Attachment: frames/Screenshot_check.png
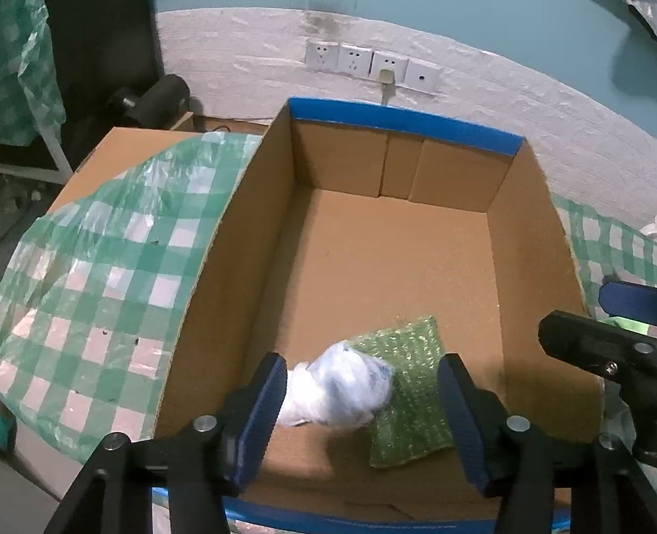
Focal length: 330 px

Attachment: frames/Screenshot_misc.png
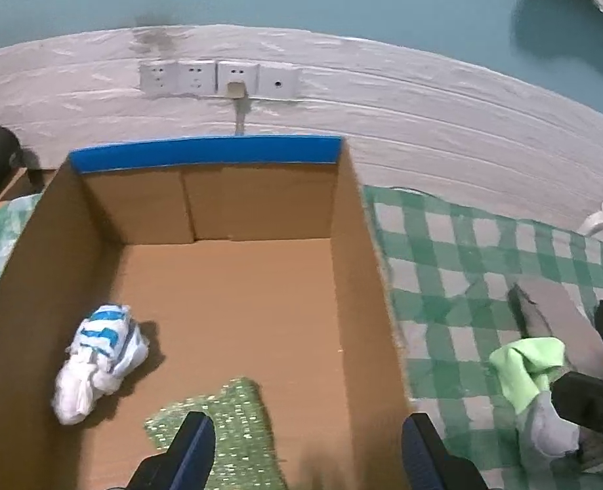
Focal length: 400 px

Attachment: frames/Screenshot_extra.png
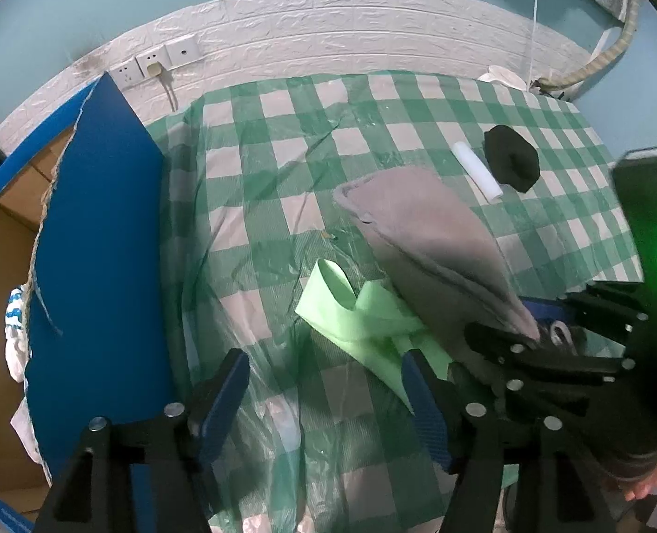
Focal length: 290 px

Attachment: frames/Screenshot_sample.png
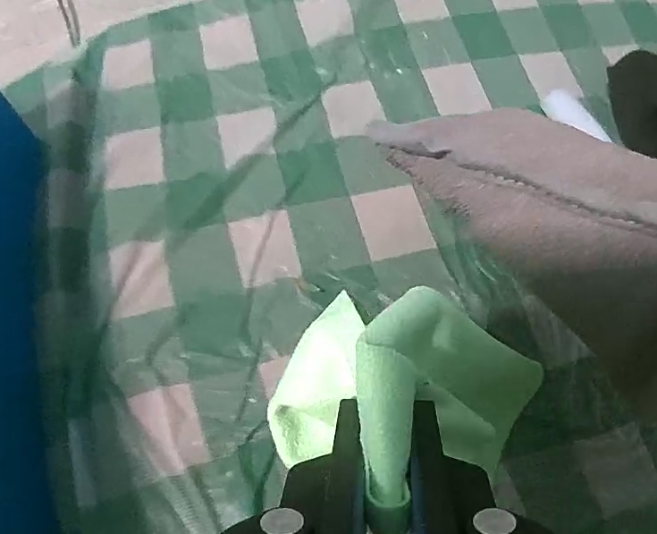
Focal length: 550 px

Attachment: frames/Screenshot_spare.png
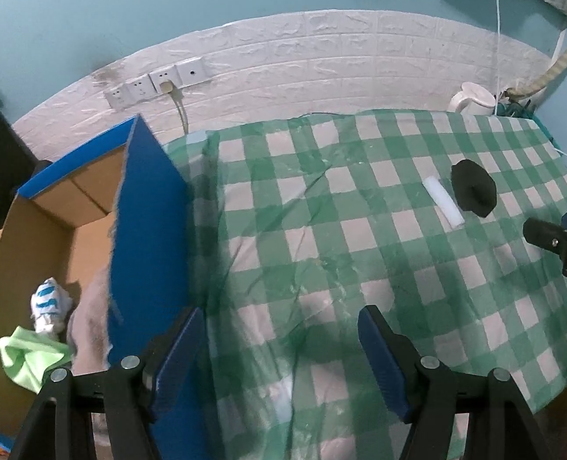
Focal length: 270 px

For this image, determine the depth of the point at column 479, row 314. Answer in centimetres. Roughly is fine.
21cm
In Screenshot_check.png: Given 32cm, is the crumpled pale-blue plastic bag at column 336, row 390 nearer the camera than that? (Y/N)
Y
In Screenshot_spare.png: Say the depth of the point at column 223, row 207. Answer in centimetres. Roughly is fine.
27cm
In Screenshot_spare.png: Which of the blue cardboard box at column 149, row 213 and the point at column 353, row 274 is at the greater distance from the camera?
The point at column 353, row 274
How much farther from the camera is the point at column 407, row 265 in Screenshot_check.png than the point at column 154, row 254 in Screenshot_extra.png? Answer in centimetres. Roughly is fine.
13cm
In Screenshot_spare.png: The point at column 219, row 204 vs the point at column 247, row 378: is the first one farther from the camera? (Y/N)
Y
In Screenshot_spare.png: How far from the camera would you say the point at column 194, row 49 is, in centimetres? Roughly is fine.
58cm
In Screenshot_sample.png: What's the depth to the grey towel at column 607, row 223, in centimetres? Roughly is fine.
13cm
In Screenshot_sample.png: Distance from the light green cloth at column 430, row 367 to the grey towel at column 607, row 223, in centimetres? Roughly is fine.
6cm
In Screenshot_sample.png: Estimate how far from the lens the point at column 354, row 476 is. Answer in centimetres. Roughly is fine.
9cm
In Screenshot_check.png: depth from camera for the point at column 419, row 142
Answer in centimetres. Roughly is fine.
28cm
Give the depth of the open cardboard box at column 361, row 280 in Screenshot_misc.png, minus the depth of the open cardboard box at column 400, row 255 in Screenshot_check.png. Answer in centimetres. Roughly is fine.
-7cm
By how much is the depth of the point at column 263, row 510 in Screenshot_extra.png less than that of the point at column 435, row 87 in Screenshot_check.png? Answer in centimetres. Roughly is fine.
58cm
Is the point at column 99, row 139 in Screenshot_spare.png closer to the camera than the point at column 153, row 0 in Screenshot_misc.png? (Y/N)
Y
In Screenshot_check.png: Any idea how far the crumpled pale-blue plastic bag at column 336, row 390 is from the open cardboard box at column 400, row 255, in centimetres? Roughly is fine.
17cm
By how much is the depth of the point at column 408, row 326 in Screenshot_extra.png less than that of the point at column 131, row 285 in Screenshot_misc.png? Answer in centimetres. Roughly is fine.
17cm
